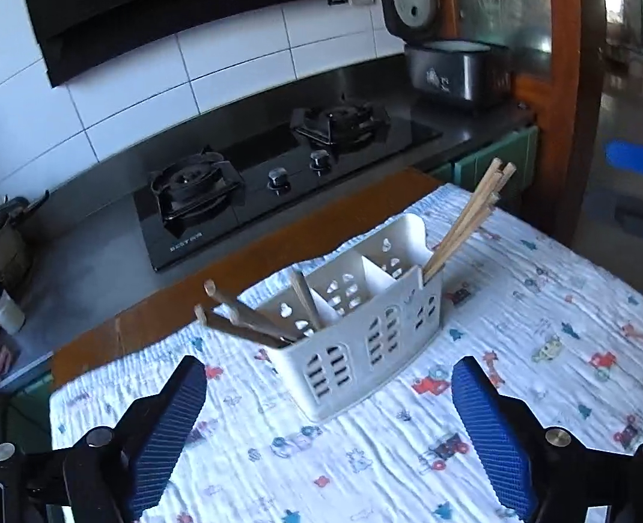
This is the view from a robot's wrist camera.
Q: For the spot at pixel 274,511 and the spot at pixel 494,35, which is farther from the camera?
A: The spot at pixel 494,35
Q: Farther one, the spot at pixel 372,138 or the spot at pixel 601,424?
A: The spot at pixel 372,138
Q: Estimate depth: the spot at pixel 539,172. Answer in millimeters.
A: Approximately 1059 mm
